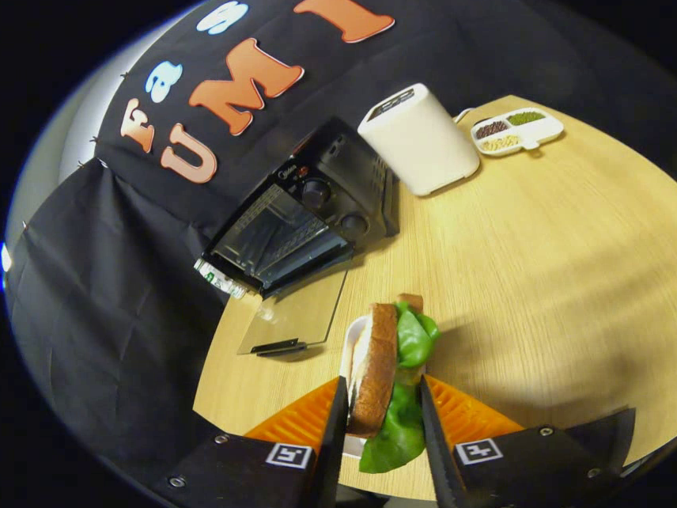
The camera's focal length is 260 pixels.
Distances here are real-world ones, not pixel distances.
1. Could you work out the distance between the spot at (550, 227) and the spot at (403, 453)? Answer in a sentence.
My estimate is 25.3 cm.
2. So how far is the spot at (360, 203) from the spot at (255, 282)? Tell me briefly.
roughly 29.8 cm
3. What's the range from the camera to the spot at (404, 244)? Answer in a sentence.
The depth is 34.1 cm.
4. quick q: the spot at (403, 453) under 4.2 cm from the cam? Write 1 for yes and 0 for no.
0
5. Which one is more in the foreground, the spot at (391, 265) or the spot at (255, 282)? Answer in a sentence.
The spot at (391, 265) is the nearer one.
